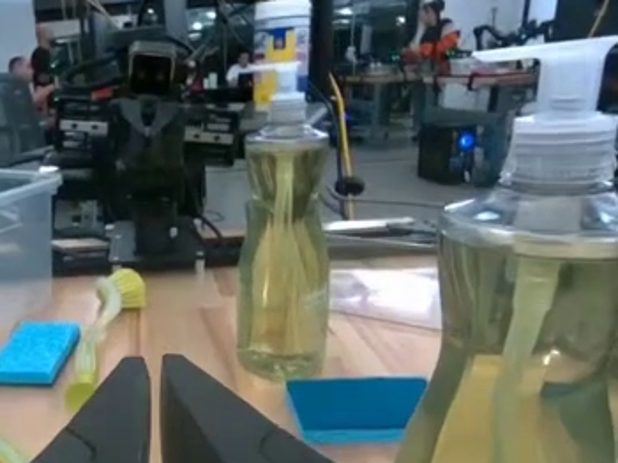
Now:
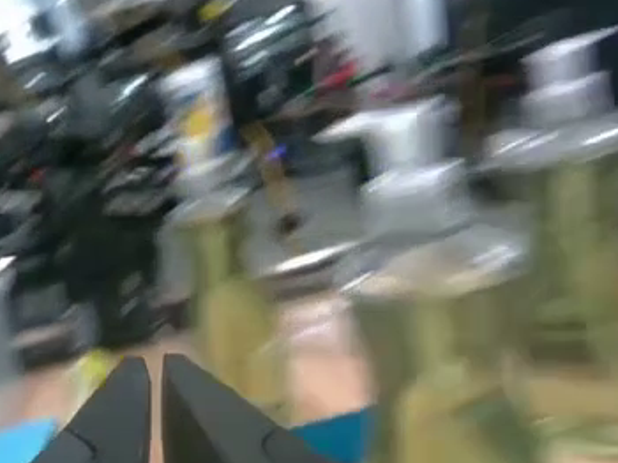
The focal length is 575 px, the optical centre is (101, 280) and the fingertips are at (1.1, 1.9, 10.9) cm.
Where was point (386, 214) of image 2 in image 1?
[525, 155]
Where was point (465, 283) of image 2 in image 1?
[598, 248]
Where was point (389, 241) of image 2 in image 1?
[519, 187]
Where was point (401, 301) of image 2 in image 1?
[513, 255]
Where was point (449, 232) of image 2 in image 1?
[593, 190]
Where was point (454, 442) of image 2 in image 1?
[519, 422]
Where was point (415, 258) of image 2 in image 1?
[546, 211]
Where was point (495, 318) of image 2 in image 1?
[612, 297]
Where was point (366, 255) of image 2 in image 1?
[486, 200]
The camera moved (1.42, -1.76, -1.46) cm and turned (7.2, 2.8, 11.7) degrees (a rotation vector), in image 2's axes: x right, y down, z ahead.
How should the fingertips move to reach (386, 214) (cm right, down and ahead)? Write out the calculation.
Same point in image 1: (525, 155)
Lens distortion: small
With the camera's turn undone = (525, 155) rotated by (-7.2, -2.8, -11.7) degrees = (448, 156)
Parallax in x = 448 - 386 = 62 px
Pixels from centre = 448 - 101 = 347 px
Depth = (focal length · move right - pixels from centre · move ahead) / parallax = (575 · 1.42 - 347 · (-1.46)) / 62 = (816.5 - (-506.62)) / 62 = 1323.12 / 62 = 21.3 cm
Right of the camera ≈ 10.7 cm
Down from the camera ≈ -2.5 cm
Offset = (right, down, depth) - fingertips = (10.7, -2.5, 21.3) - (1.1, 1.9, 10.9) = (9.6, -4.4, 10.4) cm
Would the fingertips close on that exact spot? no
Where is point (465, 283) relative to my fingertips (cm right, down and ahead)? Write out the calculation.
Same point in image 1: (598, 248)
Lens distortion: small
With the camera's turn undone = (598, 248) rotated by (-7.2, -2.8, -11.7) degrees = (538, 227)
Parallax in x = 538 - 465 = 73 px
Pixels from centre = 538 - 101 = 437 px
Depth = (focal length · move right - pixels from centre · move ahead) / parallax = (575 · 1.42 - 437 · (-1.46)) / 73 = (816.5 - (-638.02)) / 73 = 1454.52 / 73 = 19.9 cm
Right of the camera = (x - centre x) · depth / focal length = (465 - 101) · 19.9 / 575 = 12.6 cm
Down from the camera = (y - centre y) · depth / focal length = (283 - 280) · 19.9 / 575 = 0.1 cm
Offset = (right, down, depth) - fingertips = (12.6, 0.1, 19.9) - (1.1, 1.9, 10.9) = (11.5, -1.8, 9.0) cm
Would the fingertips close on that exact spot? no
